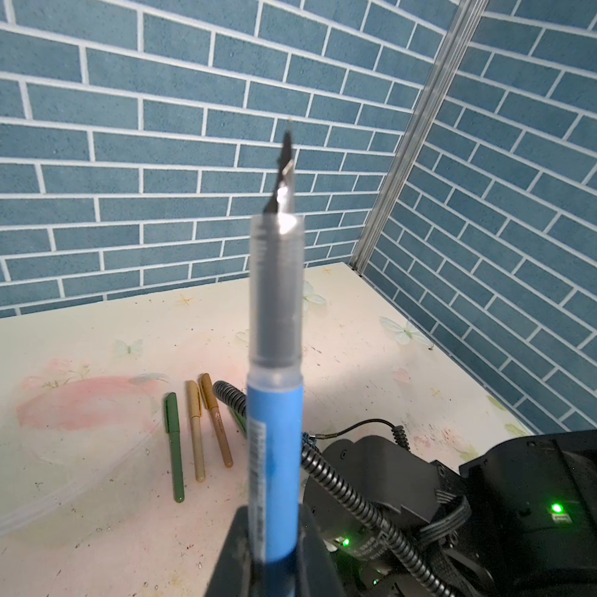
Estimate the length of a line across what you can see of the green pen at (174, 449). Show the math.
Actual size ≈ 13.6 cm
Edge pixels: (169, 392), (179, 502)
Size in pixels = √((179 - 169)² + (502 - 392)²) = 110 px
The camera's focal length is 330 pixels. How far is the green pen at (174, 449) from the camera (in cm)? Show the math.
Depth = focal length · actual size / size in pixels = 330 · 13.6 / 110 = 40.8 cm
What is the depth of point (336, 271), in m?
0.85
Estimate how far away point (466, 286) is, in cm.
72.6
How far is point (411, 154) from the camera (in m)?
0.75
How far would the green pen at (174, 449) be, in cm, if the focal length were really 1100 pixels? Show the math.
Depth = focal length · actual size / size in pixels = 1100 · 13.6 / 110 = 136.0 cm
